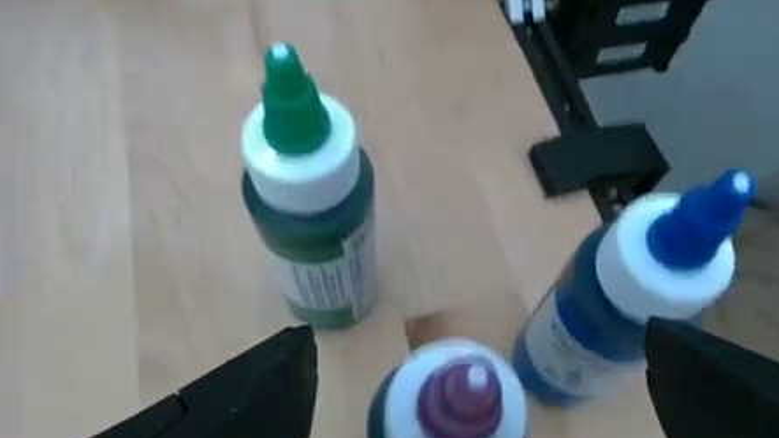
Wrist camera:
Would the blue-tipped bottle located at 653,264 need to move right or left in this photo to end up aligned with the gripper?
left
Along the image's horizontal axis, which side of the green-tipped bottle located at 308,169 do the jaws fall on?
right
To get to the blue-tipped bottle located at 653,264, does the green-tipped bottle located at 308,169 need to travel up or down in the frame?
down
